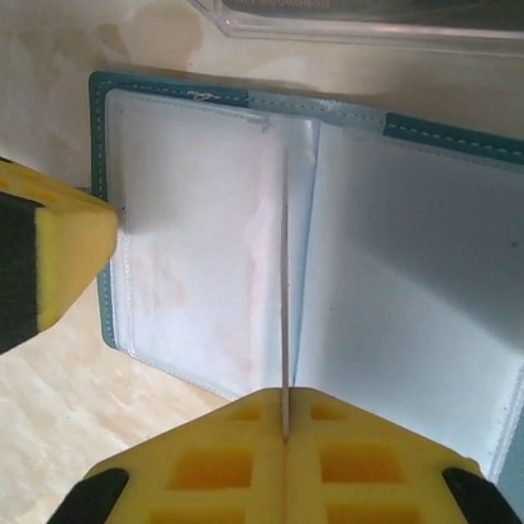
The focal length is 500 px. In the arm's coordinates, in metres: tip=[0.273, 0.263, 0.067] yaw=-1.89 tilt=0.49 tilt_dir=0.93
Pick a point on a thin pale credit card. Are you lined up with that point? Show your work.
Thin pale credit card: at (285, 298)
Where the gripper would land: (369, 306)
Offset right in the picture ≈ -0.023 m
Offset up in the picture ≈ 0.001 m
Picture right, in the arm's axes = (cos(yaw), sin(yaw)) = (cos(-1.89), sin(-1.89)) = (-0.314, -0.949)
Picture up, in the arm's axes = (-sin(yaw), cos(yaw)) = (0.949, -0.314)
Move = offset right × picture right + offset up × picture up = -0.023 × (-0.314, -0.949) + 0.001 × (0.949, -0.314) = (0.008, 0.022) m
New position = tip + move = (0.273, 0.263) + (0.008, 0.022) = (0.281, 0.285) m
Distance to move = √(0.008² + 0.022²) = 0.023 m
Lined up (within 0.02 m)? 0.023 ≥ 0.02, so no
